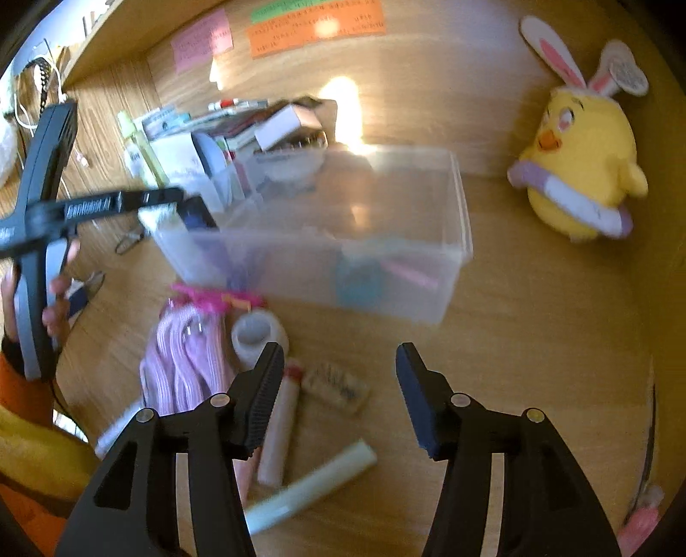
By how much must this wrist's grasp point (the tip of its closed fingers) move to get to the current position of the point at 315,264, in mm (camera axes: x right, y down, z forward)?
(-16, -50, 43)

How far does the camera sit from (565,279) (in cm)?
18.4

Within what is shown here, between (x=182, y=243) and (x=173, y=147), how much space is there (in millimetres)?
198

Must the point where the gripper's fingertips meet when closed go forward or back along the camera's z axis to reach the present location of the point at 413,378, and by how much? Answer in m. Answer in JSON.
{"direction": "back", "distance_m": 0.041}

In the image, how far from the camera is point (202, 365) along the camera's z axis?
16.7 cm

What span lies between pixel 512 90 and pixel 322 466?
0.437m

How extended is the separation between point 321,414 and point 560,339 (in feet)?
0.619

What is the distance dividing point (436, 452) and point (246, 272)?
0.611ft

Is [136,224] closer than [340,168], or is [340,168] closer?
[340,168]

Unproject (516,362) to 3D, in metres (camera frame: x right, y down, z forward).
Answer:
(0.126, 0.055, 0.150)

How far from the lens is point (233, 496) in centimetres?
4.0

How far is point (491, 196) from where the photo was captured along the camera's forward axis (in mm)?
287

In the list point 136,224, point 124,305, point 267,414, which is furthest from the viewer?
point 136,224

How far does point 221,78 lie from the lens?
0.319 m

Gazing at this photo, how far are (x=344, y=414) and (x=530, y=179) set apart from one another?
0.262 meters

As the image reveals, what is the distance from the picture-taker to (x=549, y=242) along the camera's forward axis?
0.219 metres

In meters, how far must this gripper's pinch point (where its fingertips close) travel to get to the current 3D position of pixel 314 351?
0.061

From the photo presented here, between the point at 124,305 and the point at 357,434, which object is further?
the point at 124,305

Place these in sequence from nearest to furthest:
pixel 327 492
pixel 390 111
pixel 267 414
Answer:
pixel 267 414 < pixel 327 492 < pixel 390 111

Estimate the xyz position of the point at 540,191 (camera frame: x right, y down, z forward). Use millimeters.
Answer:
(189, -87, 183)

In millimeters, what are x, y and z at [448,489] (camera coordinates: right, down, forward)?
(24, 45, 42)

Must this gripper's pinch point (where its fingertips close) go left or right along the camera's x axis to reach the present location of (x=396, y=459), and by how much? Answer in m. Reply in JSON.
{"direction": "right", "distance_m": 0.033}

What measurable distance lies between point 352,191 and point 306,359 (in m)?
0.199

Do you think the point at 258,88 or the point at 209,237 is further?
the point at 258,88

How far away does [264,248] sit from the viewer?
0.565ft

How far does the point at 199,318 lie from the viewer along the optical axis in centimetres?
19.1

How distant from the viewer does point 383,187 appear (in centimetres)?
27.5
